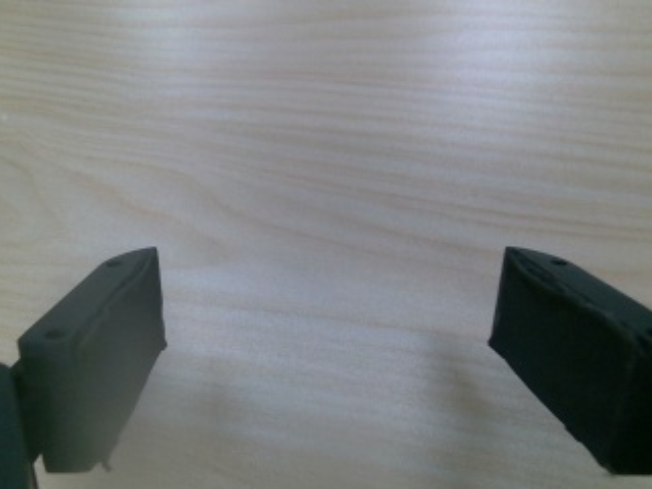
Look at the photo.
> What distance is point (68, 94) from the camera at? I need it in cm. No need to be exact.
About 17 centimeters from the camera.
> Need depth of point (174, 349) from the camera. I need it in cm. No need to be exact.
Around 12 centimeters.
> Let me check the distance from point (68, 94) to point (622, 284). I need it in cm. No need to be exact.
About 20 centimeters, straight-line.
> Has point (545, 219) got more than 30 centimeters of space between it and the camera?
no
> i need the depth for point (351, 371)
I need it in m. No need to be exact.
Close to 0.12 meters.
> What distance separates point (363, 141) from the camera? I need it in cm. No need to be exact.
I'd say 16 centimeters.
